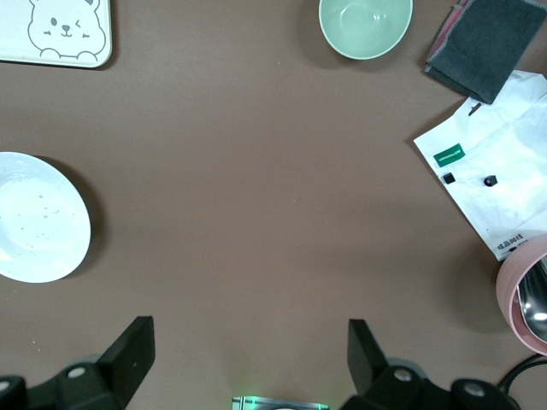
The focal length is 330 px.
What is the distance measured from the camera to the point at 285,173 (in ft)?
1.764

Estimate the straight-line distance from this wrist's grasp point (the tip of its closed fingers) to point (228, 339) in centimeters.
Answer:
50.4

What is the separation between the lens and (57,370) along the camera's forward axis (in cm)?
65.4

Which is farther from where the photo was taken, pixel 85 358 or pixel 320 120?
pixel 85 358

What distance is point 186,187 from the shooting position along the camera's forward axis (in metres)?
0.549

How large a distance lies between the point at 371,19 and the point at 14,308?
2.612 ft

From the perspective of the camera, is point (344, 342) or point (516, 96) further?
point (344, 342)

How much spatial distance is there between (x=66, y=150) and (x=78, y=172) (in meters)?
0.038

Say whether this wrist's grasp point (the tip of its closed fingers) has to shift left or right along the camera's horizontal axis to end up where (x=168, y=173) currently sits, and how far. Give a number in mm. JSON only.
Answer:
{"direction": "left", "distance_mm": 165}

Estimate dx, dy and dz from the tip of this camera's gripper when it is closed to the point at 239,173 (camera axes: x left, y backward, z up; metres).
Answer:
(0.048, -0.376, 0.113)

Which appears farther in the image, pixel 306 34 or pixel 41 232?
pixel 41 232

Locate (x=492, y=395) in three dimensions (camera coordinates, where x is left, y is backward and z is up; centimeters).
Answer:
(-6.2, -9.3, -5.4)

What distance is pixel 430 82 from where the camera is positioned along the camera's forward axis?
494 mm

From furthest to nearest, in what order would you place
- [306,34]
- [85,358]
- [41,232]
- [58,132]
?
[85,358] → [41,232] → [58,132] → [306,34]

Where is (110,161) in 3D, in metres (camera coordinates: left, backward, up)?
(0.272, -0.542, 0.073)

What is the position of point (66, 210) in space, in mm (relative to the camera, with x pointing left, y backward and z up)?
(357, -559, -7)

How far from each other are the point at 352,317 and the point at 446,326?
0.570 ft

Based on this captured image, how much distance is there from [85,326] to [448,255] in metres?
0.678

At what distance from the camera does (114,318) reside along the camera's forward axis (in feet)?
2.032

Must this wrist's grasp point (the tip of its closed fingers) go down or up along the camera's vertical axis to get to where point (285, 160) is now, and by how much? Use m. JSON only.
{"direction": "up", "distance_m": 0.134}

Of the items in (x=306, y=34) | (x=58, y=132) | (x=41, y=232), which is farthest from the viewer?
(x=41, y=232)

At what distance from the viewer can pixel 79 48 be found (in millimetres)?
495

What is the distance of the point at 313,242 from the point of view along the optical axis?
0.566 metres

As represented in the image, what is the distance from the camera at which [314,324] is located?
1.995 feet

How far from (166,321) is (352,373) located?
21.80 inches

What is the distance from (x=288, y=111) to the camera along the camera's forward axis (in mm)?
512

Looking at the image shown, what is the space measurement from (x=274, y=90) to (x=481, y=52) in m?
0.298
